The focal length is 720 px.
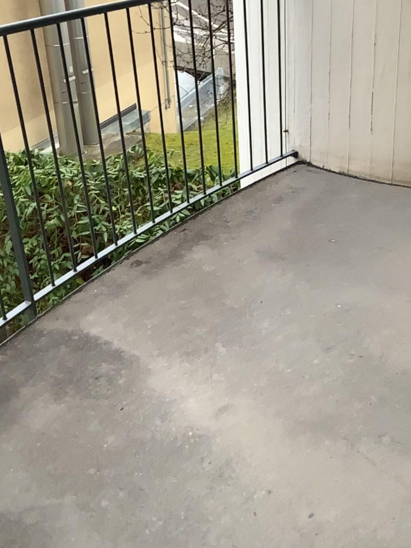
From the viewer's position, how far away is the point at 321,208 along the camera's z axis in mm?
3404

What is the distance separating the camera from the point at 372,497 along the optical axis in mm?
1821

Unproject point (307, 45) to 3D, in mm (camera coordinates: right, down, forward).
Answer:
(527, -1184, 3636)

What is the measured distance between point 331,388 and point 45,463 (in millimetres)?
845

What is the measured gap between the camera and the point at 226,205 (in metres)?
3.52

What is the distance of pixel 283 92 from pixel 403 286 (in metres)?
1.70

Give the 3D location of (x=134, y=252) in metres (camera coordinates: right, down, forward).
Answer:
(-0.30, -0.09, 3.06)

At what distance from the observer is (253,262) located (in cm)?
295

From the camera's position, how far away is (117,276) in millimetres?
2887

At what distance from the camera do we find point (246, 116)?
416 centimetres

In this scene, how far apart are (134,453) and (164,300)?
31.8 inches

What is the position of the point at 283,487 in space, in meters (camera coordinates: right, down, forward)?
(0.20, 0.54, 1.87)

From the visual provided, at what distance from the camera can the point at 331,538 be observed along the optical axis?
1720 millimetres

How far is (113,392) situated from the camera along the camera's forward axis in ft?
7.40

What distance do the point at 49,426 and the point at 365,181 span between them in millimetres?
2209

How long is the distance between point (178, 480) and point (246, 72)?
277 centimetres

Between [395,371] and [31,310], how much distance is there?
1.28 metres

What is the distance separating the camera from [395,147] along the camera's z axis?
354cm
